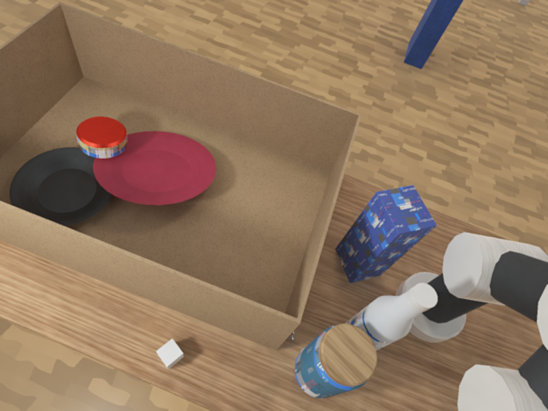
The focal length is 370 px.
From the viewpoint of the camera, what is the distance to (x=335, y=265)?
0.696 meters

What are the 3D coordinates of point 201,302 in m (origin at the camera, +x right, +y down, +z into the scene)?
(-0.102, 0.136, 0.520)

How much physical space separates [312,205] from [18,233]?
49.9 centimetres

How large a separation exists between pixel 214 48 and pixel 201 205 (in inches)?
59.61

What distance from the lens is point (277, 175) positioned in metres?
0.780

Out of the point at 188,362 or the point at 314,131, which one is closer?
the point at 188,362

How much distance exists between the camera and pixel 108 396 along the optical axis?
1.074 meters

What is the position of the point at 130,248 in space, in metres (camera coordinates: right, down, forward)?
(-0.248, 0.074, 0.642)

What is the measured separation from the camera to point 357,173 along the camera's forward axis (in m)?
1.682

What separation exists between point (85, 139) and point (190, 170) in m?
0.191

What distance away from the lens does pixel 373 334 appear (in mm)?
515

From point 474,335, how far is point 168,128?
721mm

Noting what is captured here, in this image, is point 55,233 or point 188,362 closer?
point 55,233

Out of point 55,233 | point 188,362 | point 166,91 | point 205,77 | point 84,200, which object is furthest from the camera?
point 166,91

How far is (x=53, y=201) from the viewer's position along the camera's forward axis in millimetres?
660

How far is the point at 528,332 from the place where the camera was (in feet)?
2.269

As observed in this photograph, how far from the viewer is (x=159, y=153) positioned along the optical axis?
748mm
